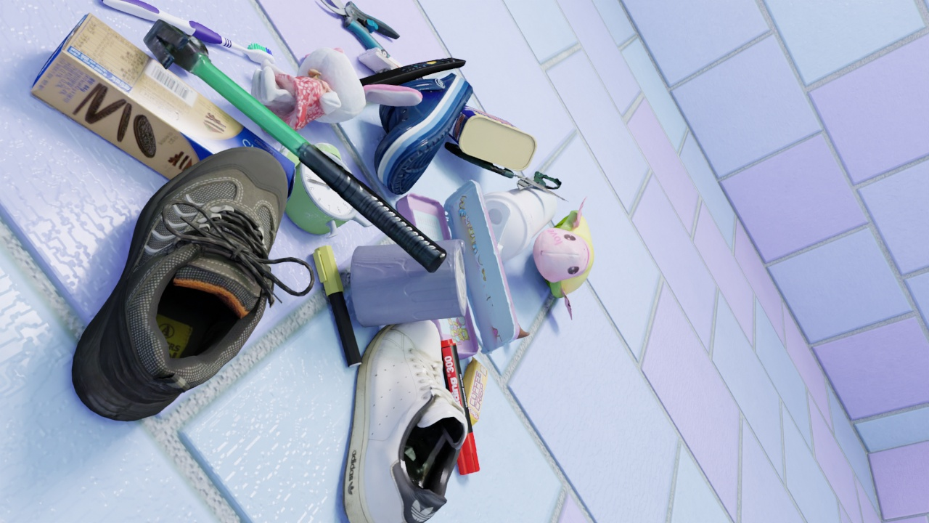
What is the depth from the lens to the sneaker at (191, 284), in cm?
46.9
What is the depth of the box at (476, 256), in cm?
80.3
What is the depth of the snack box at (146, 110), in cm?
56.5
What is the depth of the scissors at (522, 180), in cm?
100.8
